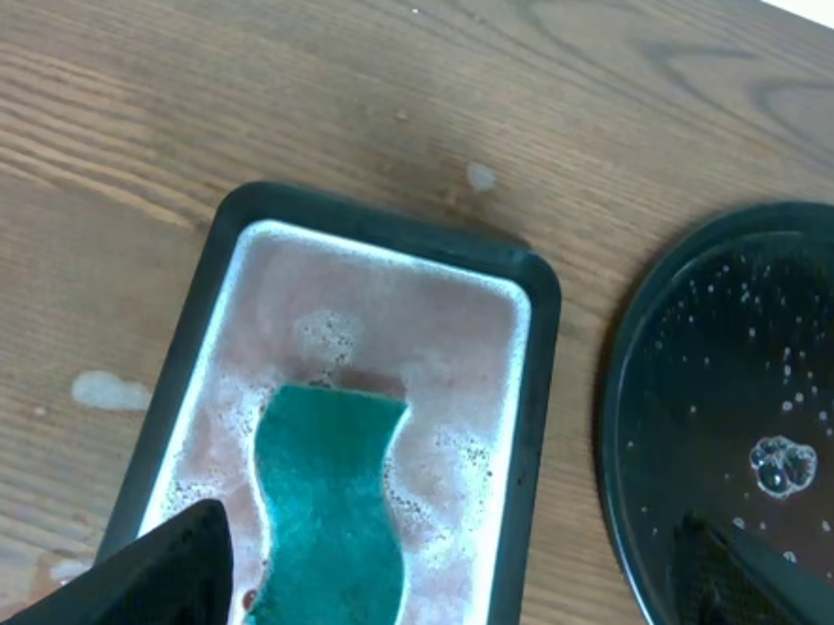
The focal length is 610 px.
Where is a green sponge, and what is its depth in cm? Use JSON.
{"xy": [332, 516], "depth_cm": 28.9}
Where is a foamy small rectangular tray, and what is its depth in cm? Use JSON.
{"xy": [394, 221], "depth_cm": 34.2}
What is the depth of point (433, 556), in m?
0.313
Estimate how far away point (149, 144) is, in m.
0.357
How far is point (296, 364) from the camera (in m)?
0.328
